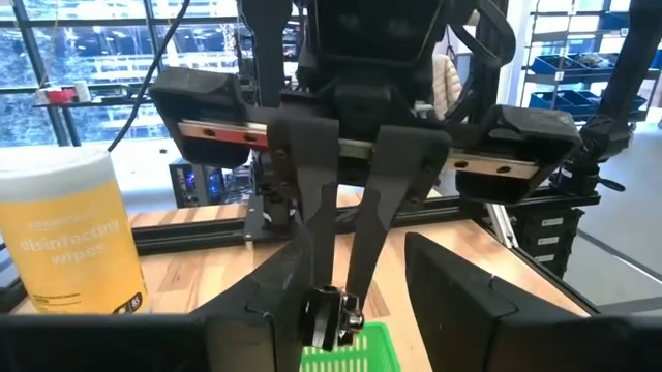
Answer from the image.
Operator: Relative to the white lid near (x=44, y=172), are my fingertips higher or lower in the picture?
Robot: Lower.
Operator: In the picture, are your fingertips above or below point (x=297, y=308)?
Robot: Above.
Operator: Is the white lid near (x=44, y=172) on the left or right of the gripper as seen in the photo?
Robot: Left.
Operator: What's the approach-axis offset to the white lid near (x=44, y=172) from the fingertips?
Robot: 19 centimeters.
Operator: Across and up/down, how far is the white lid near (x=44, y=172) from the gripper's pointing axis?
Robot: 28 centimeters to the left and 3 centimeters down.
